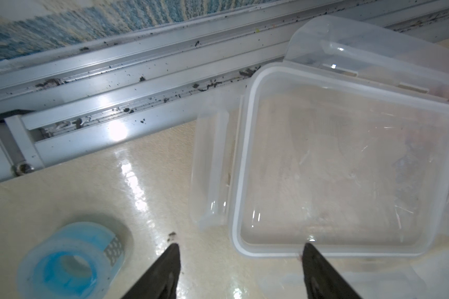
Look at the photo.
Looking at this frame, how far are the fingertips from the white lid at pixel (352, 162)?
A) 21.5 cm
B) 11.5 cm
B
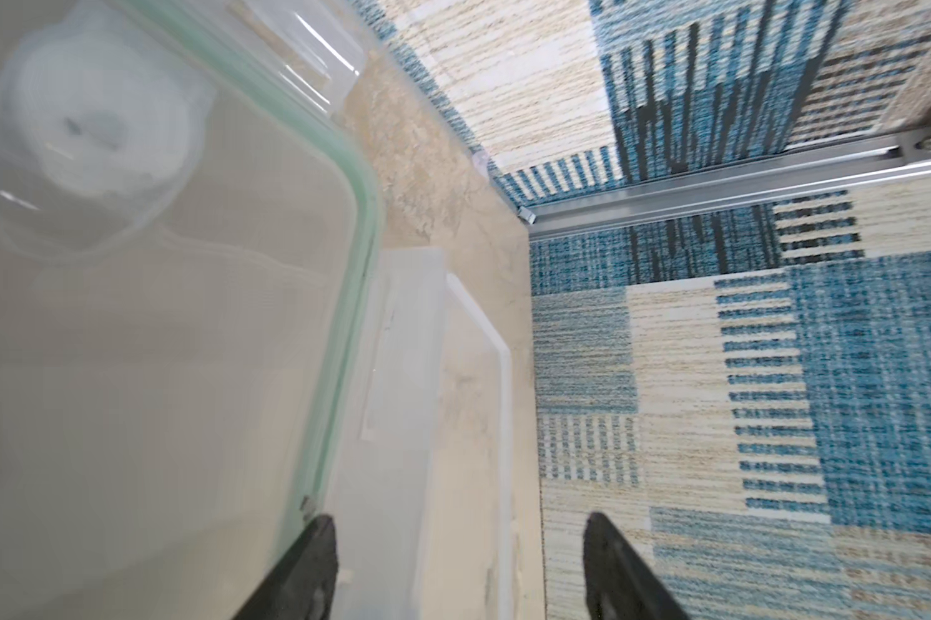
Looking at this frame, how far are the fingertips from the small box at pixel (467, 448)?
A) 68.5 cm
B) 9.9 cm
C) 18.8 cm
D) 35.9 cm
C
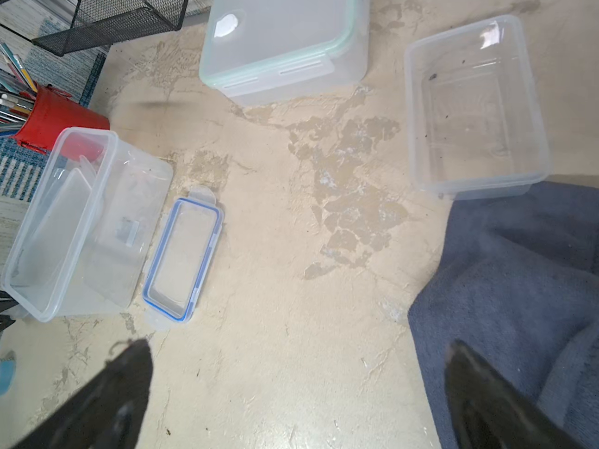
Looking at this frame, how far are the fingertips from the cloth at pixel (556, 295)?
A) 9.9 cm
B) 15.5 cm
B
